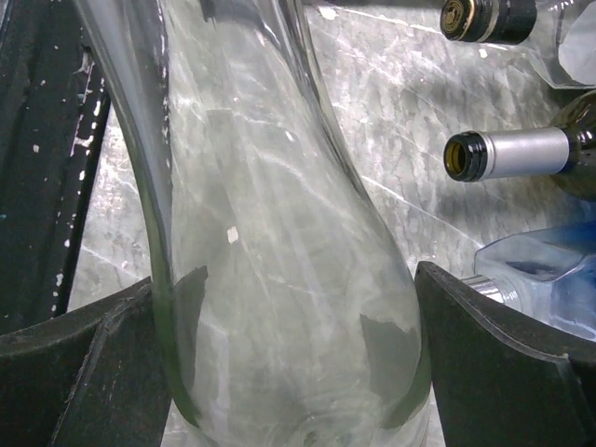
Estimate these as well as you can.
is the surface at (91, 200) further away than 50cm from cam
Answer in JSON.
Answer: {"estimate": false}
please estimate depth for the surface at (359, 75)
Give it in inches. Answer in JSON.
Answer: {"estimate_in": 11.2}
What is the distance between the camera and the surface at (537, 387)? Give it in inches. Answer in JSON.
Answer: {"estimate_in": 2.5}
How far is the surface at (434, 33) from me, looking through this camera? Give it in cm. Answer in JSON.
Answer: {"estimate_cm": 30.1}
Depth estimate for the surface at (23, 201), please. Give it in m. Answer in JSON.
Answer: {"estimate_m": 0.238}
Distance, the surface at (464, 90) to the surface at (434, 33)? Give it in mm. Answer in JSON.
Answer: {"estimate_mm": 50}
